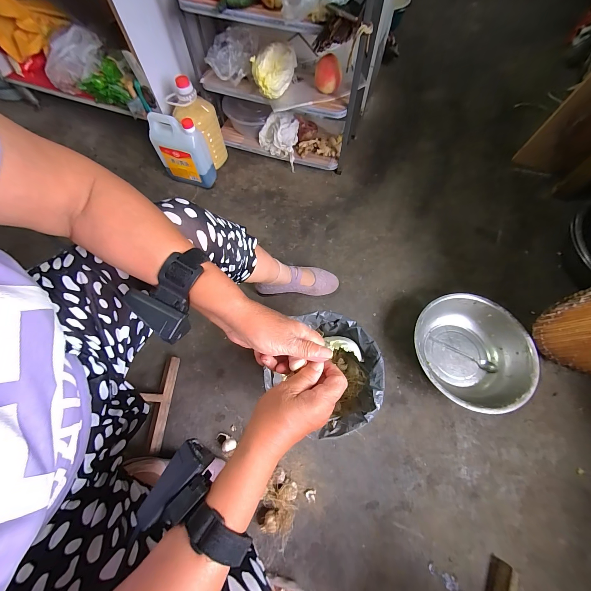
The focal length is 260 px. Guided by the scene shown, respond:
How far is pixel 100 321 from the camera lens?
339 mm

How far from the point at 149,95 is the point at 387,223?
85.4cm

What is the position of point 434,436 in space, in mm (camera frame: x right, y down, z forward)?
(333, 340, 618)

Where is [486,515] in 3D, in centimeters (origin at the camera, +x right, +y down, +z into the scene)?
(41.6, 48.0, 56.2)

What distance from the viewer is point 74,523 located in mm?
280

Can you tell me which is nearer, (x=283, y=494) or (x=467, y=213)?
(x=283, y=494)

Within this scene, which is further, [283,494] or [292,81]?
[292,81]

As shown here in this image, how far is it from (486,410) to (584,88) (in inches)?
36.16

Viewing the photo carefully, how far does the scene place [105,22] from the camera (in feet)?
2.898

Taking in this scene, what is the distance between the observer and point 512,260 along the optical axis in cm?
76.4

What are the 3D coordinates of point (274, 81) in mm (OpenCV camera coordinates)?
(-55, -579, 696)

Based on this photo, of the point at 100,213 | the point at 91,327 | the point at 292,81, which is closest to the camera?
the point at 100,213

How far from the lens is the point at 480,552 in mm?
539

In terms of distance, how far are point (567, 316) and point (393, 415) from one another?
1.388ft

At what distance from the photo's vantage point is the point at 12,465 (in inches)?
7.60

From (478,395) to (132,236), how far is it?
0.772 metres

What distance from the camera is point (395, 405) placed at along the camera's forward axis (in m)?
0.646

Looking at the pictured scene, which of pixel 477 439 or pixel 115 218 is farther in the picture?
pixel 477 439

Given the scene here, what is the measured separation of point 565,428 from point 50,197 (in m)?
1.031

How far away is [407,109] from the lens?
3.549 ft

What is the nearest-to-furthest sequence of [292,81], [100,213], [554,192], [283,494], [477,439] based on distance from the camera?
1. [100,213]
2. [283,494]
3. [477,439]
4. [292,81]
5. [554,192]

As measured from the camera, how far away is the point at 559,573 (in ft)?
1.719

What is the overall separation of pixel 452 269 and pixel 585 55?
1.179 m
